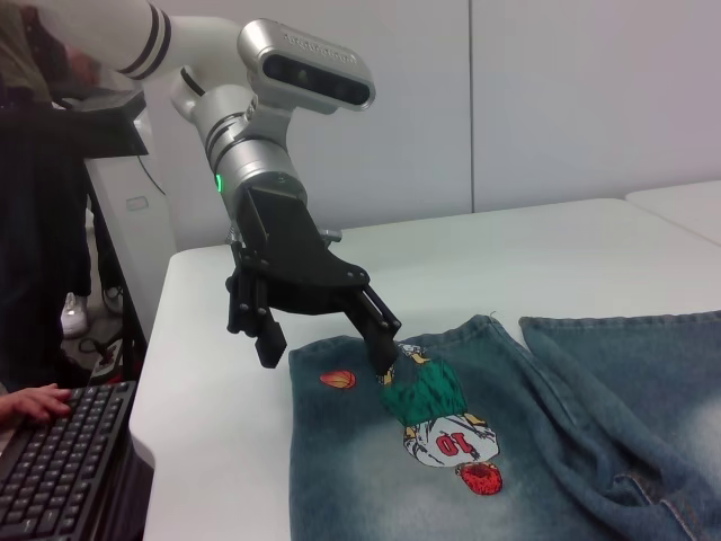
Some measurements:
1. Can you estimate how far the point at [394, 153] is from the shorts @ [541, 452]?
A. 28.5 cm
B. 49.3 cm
B
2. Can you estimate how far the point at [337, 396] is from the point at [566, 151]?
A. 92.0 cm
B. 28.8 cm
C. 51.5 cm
C
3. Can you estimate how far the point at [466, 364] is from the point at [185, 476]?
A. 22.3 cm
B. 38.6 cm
A
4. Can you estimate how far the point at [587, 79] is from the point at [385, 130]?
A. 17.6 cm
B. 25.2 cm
B
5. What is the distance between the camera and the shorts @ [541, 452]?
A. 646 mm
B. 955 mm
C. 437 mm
C
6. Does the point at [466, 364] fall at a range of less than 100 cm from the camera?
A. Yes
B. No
A
